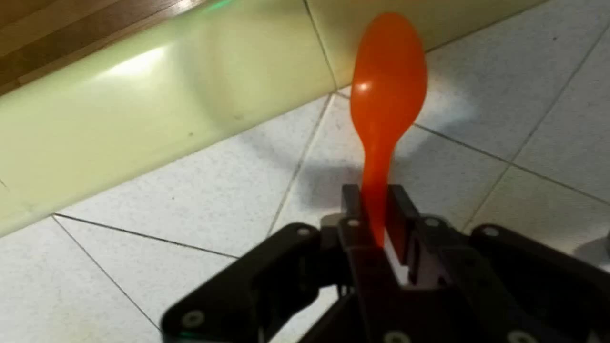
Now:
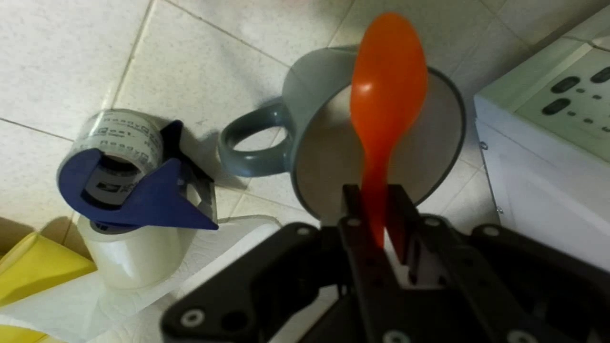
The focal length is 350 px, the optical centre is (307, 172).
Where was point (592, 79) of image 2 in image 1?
out of view
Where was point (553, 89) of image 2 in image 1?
out of view
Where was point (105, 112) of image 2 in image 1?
hidden
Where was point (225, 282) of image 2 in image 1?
on the gripper
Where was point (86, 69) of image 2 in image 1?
hidden
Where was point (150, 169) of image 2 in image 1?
out of view
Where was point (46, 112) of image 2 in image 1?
hidden
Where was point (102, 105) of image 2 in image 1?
hidden
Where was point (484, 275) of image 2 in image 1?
on the gripper
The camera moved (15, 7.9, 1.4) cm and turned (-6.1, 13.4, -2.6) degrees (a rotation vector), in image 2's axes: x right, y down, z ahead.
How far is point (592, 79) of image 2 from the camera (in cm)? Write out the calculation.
Same point in image 1: out of view, so can't triangulate
Depth by eye ≈ 23.1 cm
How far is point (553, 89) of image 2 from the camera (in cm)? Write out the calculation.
Same point in image 1: out of view, so can't triangulate
Depth by eye ≈ 24.1 cm
